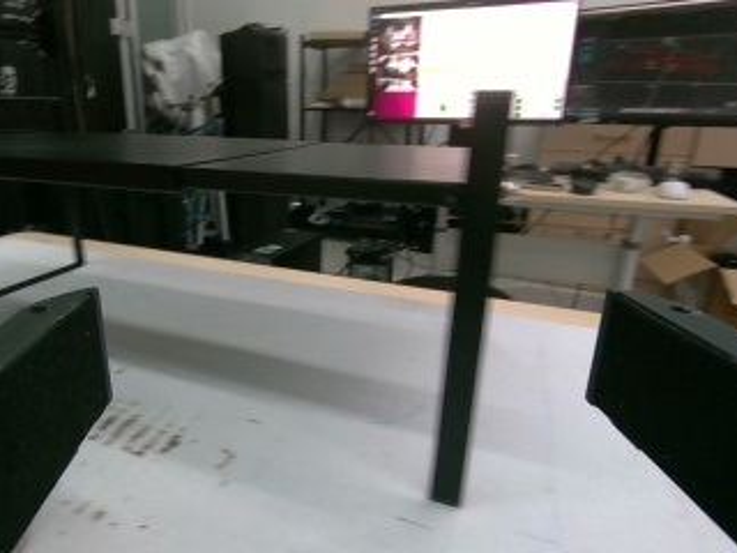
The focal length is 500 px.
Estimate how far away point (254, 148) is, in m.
0.346
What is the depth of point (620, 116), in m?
1.420
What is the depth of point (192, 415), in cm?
29.6
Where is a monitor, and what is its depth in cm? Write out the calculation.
Pixel: (452, 49)
Endpoints: (369, 61), (570, 61)
Size in the image = 570 − 369 = 201 px
Actual size ≈ 59.1 cm
Distance from the camera = focal length × actual size ÷ size in the image = 500 × 59.1 ÷ 201 = 147.0 cm
